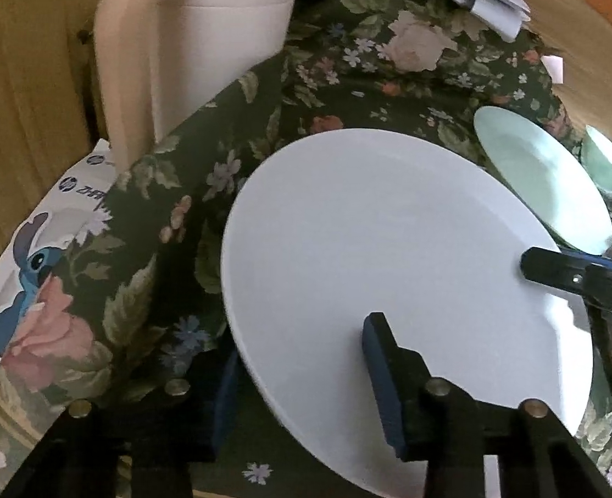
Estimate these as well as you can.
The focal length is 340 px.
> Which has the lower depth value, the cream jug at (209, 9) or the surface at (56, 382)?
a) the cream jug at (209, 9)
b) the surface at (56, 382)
b) the surface at (56, 382)
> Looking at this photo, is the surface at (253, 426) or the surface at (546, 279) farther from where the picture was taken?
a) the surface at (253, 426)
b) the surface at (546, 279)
b) the surface at (546, 279)
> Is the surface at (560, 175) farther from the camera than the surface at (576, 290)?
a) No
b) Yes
b) Yes
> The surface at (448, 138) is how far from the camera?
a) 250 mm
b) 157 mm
a) 250 mm
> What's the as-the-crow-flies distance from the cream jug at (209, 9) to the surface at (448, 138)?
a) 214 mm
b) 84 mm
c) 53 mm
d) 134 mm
a) 214 mm
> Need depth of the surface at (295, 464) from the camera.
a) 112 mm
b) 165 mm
a) 112 mm
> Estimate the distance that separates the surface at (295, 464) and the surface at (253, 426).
23 mm
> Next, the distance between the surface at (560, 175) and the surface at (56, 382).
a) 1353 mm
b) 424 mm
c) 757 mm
b) 424 mm
